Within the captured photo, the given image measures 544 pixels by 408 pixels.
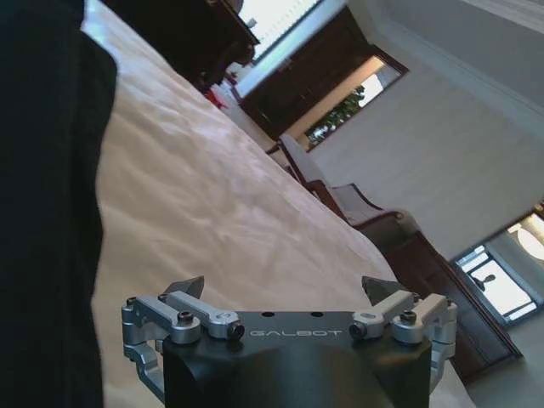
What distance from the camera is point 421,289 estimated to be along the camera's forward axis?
269.5cm

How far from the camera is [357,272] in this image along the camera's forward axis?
847 mm

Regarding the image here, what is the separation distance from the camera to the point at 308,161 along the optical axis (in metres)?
4.123

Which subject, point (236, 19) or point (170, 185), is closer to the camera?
point (170, 185)

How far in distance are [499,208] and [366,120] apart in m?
1.965

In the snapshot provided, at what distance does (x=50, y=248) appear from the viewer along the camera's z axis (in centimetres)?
19.6

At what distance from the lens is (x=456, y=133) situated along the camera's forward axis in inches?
141.57

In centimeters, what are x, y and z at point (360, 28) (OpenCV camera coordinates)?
(129.9, -250.6, 463.5)

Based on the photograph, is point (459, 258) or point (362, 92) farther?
point (362, 92)

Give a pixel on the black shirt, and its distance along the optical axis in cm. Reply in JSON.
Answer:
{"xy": [42, 213], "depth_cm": 20.5}

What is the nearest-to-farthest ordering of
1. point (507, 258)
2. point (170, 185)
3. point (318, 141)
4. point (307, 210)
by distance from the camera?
point (170, 185) → point (307, 210) → point (507, 258) → point (318, 141)

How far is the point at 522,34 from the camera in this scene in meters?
2.753

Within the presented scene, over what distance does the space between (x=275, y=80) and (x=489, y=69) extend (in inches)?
102.38

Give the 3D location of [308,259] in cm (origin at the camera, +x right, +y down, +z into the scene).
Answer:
(7.3, 9.5, 59.8)

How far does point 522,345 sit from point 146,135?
10.819ft

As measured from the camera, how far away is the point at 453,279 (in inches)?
103.72

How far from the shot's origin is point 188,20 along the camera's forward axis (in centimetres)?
299.6

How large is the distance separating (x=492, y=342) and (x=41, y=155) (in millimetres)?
2914
